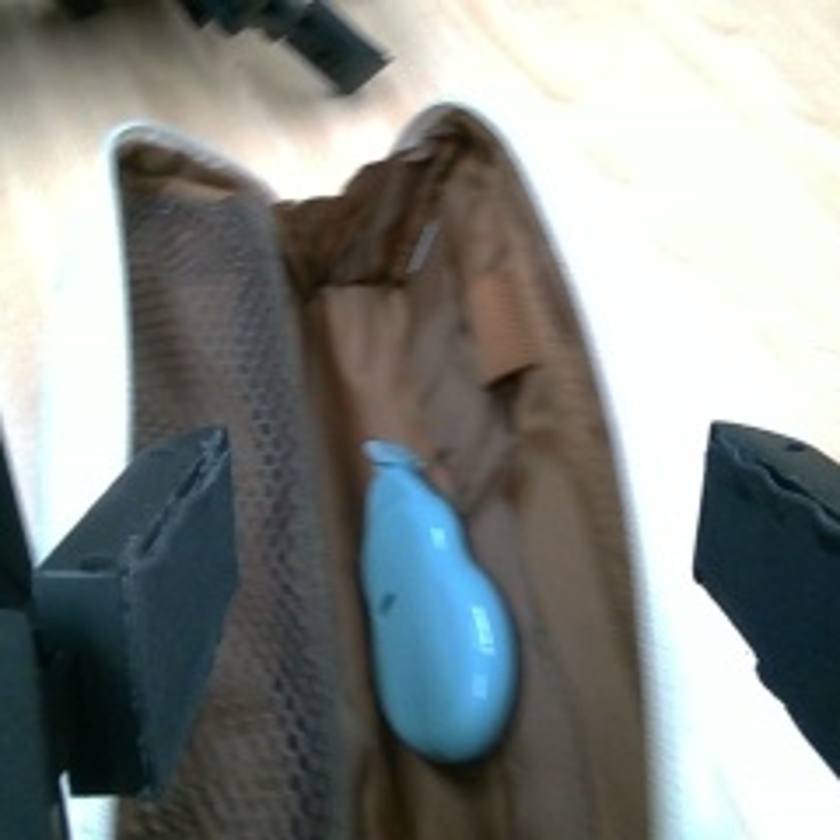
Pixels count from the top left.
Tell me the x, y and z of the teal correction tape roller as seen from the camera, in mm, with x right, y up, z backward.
(9, -48, -194)
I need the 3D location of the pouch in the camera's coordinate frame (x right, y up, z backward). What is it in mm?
(-18, 34, -264)
